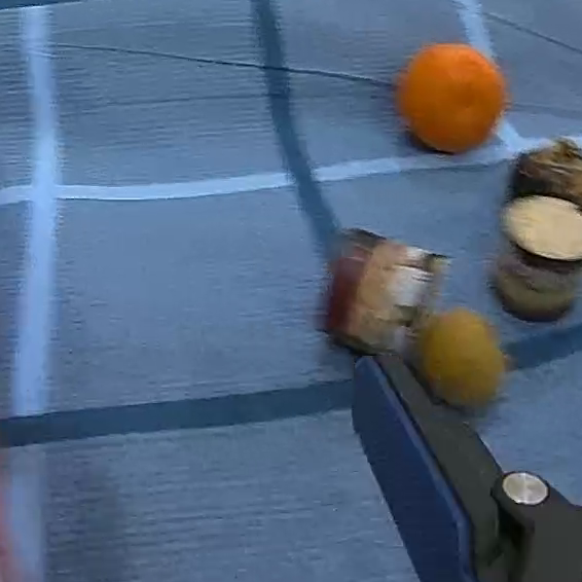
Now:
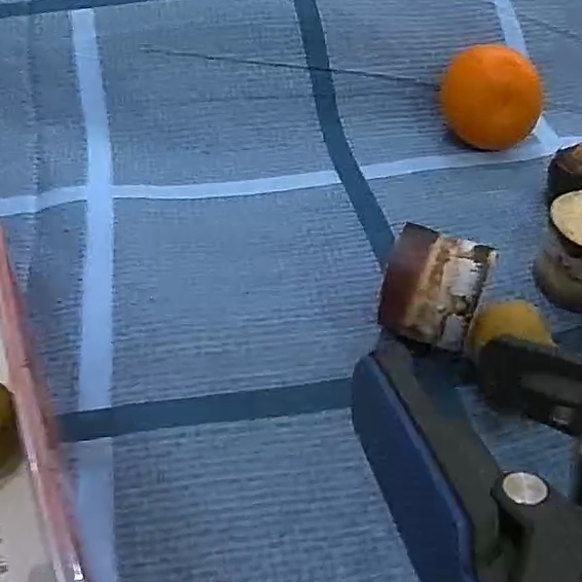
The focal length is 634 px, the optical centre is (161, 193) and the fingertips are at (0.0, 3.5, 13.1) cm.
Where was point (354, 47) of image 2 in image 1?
[312, 46]
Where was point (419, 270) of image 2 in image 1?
[360, 278]
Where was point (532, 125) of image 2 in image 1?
[493, 127]
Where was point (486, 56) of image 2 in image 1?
[448, 55]
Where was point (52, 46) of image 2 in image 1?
[6, 44]
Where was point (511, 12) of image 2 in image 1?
[476, 11]
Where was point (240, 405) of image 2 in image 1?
[178, 414]
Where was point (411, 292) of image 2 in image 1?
[353, 301]
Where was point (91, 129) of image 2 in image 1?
[39, 128]
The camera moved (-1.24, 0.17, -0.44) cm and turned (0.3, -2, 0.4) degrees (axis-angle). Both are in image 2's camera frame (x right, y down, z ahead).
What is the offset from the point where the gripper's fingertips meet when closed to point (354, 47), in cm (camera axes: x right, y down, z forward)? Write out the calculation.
Same point in image 1: (312, 46)
Lens distortion: too large to triangulate
Depth: about 28.3 cm
Right of the camera: about 9.0 cm
Down from the camera: about -6.8 cm
Offset = (right, down, depth) - fingertips = (9.0, -6.8, 28.3) - (0.0, 3.5, 13.1) = (9.0, -10.3, 15.2) cm
Between the fingers? no
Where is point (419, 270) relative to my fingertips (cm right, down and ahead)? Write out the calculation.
Same point in image 1: (360, 278)
Lens distortion: too large to triangulate
Depth: about 17.3 cm
Right of the camera: about 7.5 cm
Down from the camera: about 2.3 cm
Offset = (right, down, depth) - fingertips = (7.5, 2.3, 17.3) - (0.0, 3.5, 13.1) = (7.5, -1.2, 4.2) cm
Between the fingers? no
